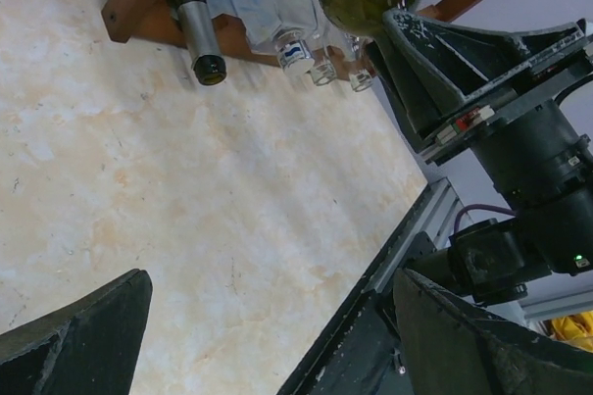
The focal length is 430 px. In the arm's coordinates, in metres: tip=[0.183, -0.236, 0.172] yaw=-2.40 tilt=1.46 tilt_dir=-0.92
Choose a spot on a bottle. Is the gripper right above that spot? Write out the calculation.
Bottle: at (192, 9)
Where the gripper would land: (102, 367)
Offset right in the picture ≈ -0.004 m
Offset up in the picture ≈ 0.301 m
Picture right, in the arm's axes = (cos(yaw), sin(yaw)) = (cos(-2.40), sin(-2.40)) = (-0.737, -0.675)
Picture up, in the arm's axes = (-sin(yaw), cos(yaw)) = (0.675, -0.737)
Move = offset right × picture right + offset up × picture up = -0.004 × (-0.737, -0.675) + 0.301 × (0.675, -0.737) = (0.206, -0.219) m
New position = tip + move = (0.183, -0.236) + (0.206, -0.219) = (0.389, -0.455) m
Length of the move = √(0.206² + (-0.219)²) = 0.301 m
Lined up (within 0.02 m)? 0.301 ≥ 0.02, so no
